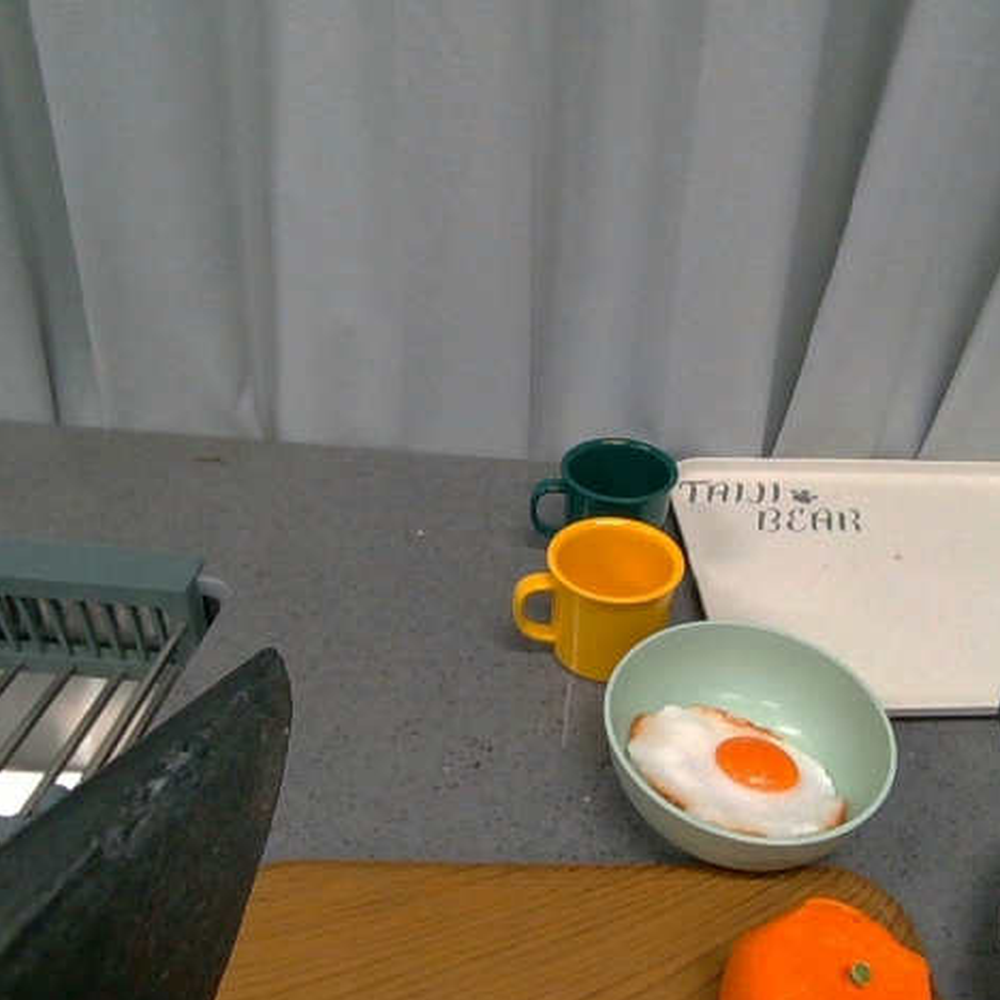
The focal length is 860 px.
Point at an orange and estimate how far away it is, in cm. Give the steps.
Pixel: (830, 969)
Edge pixels: (727, 960), (926, 960)
Size in pixels = 926 − 727 = 199 px
True size ≈ 6.7 cm
Distance from the camera = focal length × true size / size in pixels = 860 × 6.7 / 199 = 29.0 cm
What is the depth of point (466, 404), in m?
0.674
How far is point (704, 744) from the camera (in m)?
0.415
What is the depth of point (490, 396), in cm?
66.7
